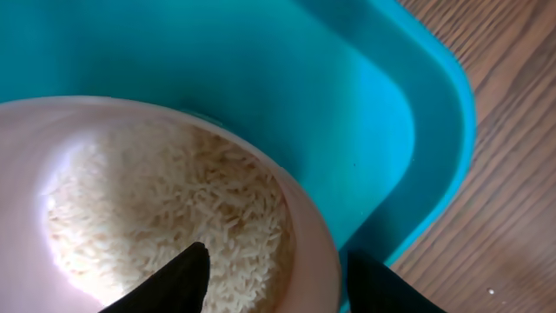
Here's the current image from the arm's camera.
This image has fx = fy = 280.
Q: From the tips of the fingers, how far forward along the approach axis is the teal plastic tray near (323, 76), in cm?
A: Roughly 3.6 cm ahead of the tips.
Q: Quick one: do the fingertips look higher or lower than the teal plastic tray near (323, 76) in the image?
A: The fingertips are lower in the image.
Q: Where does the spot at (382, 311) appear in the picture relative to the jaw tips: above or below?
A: The spot at (382, 311) appears below the jaw tips in the picture.
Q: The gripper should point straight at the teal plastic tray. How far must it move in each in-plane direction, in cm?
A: Shift it 1.7 cm to the right and 5.3 cm up.
